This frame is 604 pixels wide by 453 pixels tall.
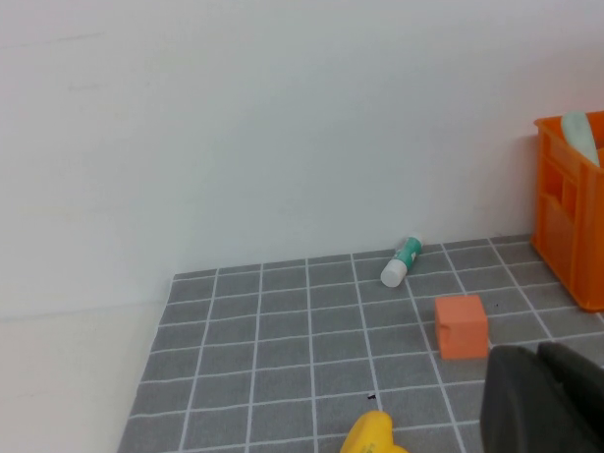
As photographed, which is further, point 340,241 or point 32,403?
point 340,241

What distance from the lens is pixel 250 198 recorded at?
63.2cm

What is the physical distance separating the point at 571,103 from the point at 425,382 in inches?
12.65

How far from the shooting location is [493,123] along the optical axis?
59.9 cm

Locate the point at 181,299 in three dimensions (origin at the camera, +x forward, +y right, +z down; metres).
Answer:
(0.620, -0.127, 0.076)

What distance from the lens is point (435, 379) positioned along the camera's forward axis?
0.46 metres

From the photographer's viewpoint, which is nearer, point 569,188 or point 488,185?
point 569,188

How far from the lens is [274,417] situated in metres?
0.45

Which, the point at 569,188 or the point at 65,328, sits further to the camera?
the point at 65,328

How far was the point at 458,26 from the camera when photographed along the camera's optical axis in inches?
22.02

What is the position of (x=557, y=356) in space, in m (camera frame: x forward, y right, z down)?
(0.104, 0.045, 0.023)

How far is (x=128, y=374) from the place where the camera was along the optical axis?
0.56 metres

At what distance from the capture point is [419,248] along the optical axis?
2.080ft

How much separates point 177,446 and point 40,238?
325 millimetres

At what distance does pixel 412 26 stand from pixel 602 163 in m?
0.21

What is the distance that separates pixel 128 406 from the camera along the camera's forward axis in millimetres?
515

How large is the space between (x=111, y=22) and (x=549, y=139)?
1.365 feet

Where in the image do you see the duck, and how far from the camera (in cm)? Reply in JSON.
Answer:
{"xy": [377, 443], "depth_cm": 36.7}
